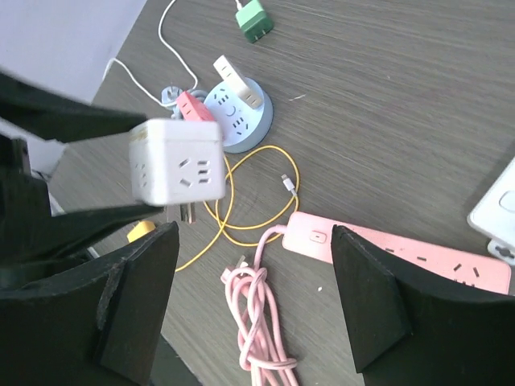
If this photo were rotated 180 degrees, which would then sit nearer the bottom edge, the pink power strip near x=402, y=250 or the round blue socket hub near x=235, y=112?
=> the round blue socket hub
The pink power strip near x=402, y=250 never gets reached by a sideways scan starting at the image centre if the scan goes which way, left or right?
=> left
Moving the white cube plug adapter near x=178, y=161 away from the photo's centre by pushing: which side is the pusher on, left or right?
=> right
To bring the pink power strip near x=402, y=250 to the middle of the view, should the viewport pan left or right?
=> right
